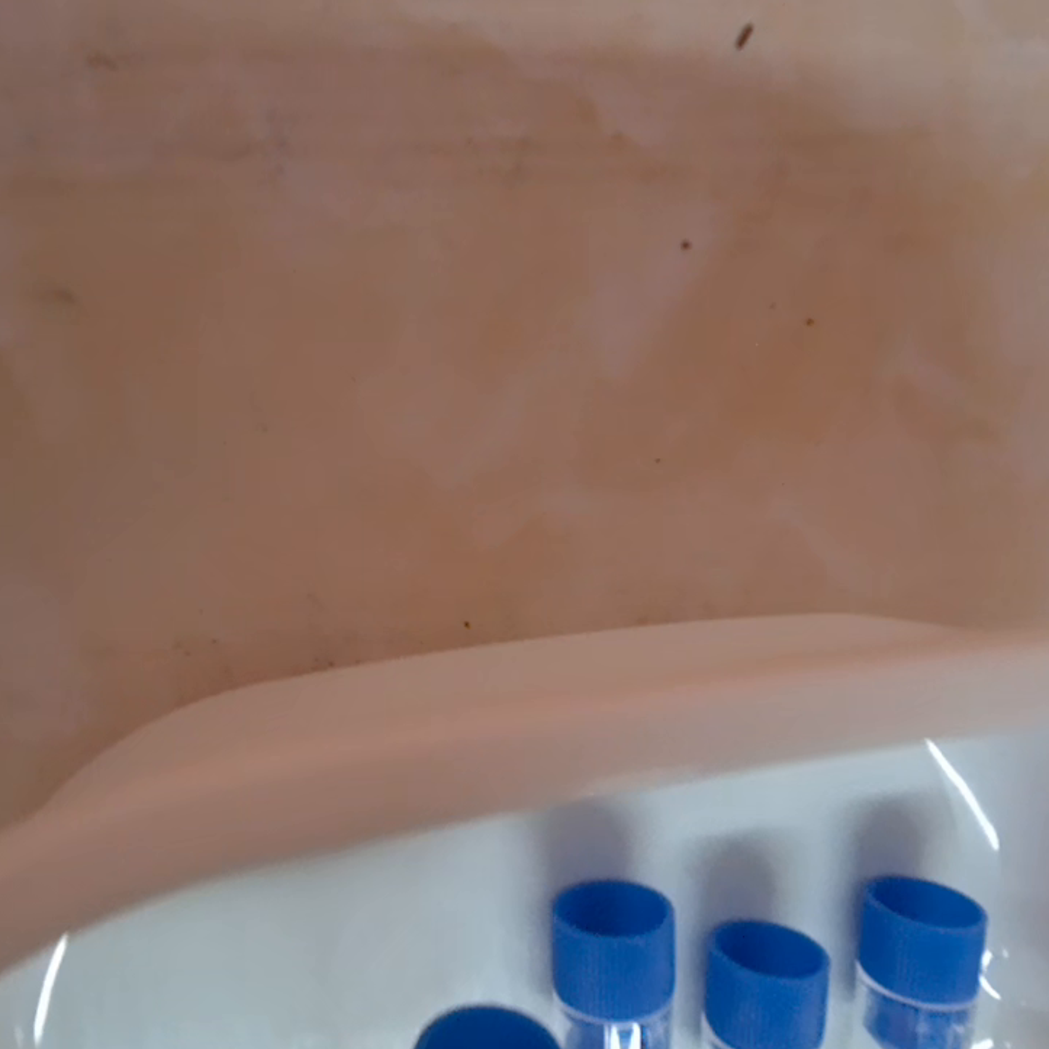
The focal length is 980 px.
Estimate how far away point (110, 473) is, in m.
0.112
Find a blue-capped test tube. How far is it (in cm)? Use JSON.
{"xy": [917, 922], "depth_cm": 13.1}
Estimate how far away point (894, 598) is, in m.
0.137
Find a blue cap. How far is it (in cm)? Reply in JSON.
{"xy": [617, 952], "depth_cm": 11.9}
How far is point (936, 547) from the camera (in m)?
0.138
